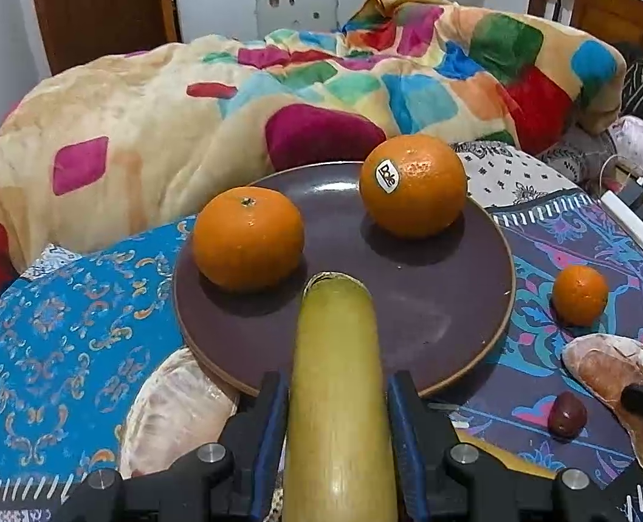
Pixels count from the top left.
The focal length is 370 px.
Estimate how far the surface at 128,155 lies from the surface at 45,362 in the physical scene.
approx. 31.8 cm
Tell me if the surface at 279,242 is beyond 40 cm from the camera. Yes or no?
no
camera to the surface at 128,155 distance pls
approx. 42.4 cm
Straight-line distance, the surface at 437,273 to the surface at 380,177?
approx. 6.4 cm
Which lies at the greater depth: the surface at 163,24 or the surface at 437,273?
the surface at 163,24
How much more remote from the camera is the surface at 138,124 than the surface at 45,362?
approx. 26.8 cm
depth from camera for the surface at 380,177
approx. 20.6 cm
The surface at 163,24 and the surface at 138,124: distance?
approx. 155.1 cm
